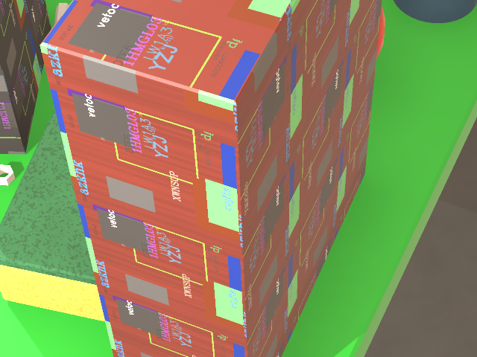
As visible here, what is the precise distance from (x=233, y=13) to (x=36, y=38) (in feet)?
0.940

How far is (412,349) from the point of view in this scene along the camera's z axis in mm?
1313

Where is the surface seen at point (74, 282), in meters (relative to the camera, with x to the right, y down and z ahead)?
(-0.074, 0.047, 0.513)

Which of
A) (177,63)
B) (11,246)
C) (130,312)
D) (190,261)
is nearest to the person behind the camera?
(177,63)

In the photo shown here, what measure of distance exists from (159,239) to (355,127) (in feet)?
0.478

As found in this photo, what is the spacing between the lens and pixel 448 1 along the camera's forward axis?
2.093ft

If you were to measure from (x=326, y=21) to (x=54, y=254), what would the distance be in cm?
18.1

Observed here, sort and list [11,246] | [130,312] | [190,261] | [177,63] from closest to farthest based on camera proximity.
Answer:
[177,63] → [190,261] → [130,312] → [11,246]

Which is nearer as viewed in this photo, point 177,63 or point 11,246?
point 177,63

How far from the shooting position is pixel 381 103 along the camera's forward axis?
0.615 metres

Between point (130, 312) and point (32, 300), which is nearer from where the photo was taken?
point (130, 312)

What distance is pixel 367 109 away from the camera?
536mm

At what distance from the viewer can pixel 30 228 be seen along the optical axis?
0.523 metres

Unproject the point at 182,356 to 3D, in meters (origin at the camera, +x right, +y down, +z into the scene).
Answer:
(-0.023, 0.075, 0.477)

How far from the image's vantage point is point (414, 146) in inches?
23.47

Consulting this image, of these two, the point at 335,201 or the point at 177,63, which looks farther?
the point at 335,201

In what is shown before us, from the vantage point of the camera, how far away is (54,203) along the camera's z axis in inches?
20.91

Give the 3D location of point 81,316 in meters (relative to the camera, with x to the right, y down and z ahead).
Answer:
(-0.074, 0.065, 0.539)

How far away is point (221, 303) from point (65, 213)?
0.127 m

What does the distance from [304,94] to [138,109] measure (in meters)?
0.077

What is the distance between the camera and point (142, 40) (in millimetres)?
348

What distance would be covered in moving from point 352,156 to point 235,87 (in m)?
0.209

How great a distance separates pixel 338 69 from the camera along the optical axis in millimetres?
449
